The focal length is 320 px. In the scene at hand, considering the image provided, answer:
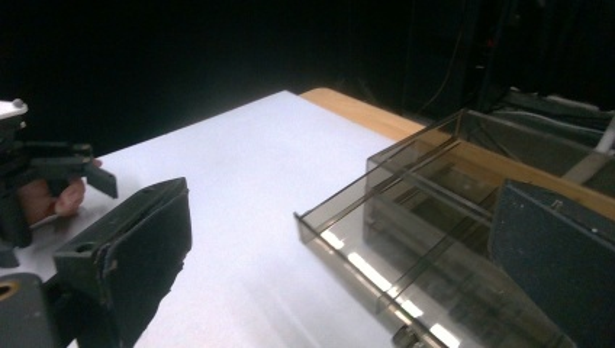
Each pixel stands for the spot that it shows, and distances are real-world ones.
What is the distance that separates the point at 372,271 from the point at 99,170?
285 mm

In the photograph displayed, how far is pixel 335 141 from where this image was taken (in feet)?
1.58

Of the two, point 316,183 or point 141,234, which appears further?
point 316,183

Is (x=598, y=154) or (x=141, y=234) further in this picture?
(x=598, y=154)

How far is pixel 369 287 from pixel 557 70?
2.09 m

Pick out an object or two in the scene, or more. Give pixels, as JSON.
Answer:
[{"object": "box", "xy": [435, 218]}]

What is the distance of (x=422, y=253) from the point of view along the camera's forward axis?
0.781 feet

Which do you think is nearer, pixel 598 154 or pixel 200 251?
pixel 598 154

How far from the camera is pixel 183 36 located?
79.7cm

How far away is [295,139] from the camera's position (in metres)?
0.49

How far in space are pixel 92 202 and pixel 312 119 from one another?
34.4 cm

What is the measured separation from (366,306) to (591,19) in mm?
1996

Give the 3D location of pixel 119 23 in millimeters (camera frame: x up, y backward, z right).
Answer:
(326, -680, -407)

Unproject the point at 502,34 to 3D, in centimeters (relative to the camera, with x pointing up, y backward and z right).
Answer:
(57.8, -129.4, 81.0)

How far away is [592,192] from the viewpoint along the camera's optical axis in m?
0.24

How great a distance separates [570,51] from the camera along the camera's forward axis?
1.61 meters

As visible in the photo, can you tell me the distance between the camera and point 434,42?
1440mm

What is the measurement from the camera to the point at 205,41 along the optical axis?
0.85 meters
